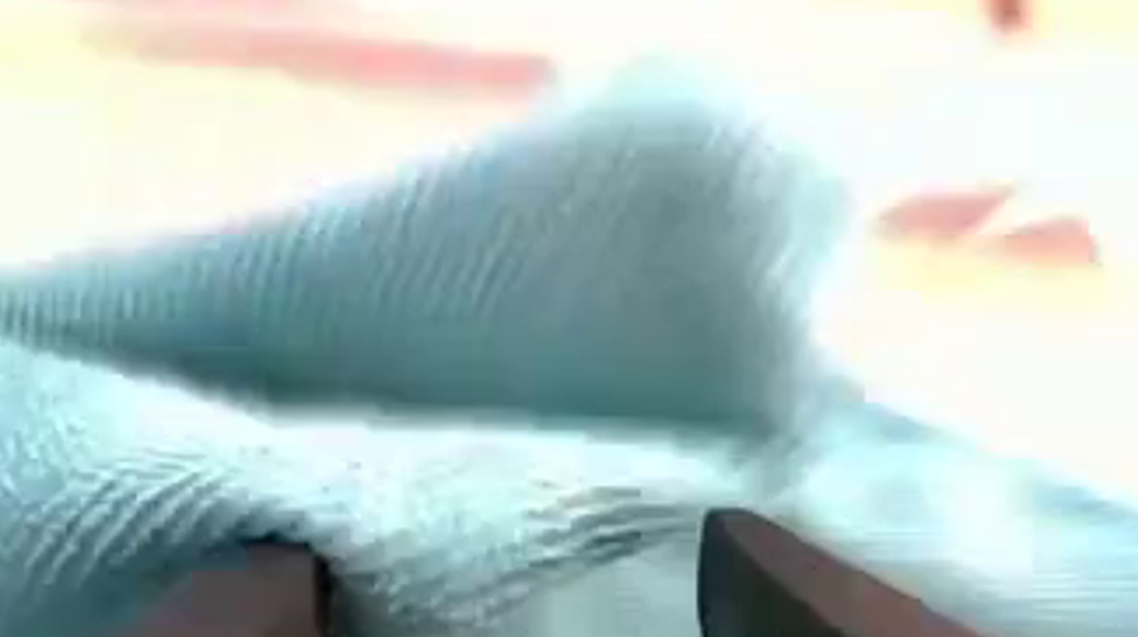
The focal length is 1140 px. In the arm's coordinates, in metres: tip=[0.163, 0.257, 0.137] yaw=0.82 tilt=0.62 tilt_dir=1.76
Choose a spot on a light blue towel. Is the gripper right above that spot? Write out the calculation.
Light blue towel: at (453, 376)
Spot straight below the gripper: (528, 567)
Error right in the image ≈ 0.000 m
Error up in the image ≈ 0.021 m
Image right, in the arm's axes = (cos(yaw), sin(yaw)) = (cos(0.82), sin(0.82)) = (0.682, 0.731)
Image up, in the arm's axes = (-sin(yaw), cos(yaw)) = (-0.731, 0.682)
Move = error right × image right + error up × image up = 0.000 × (0.682, 0.731) + 0.021 × (-0.731, 0.682) = (-0.015, 0.014) m
Goal = tip + move = (0.163, 0.257) + (-0.015, 0.014) = (0.148, 0.271) m
Distance to move = √((-0.015)² + 0.014²) = 0.021 m
Lined up (within 0.02 m)? 0.021 ≥ 0.02, so no
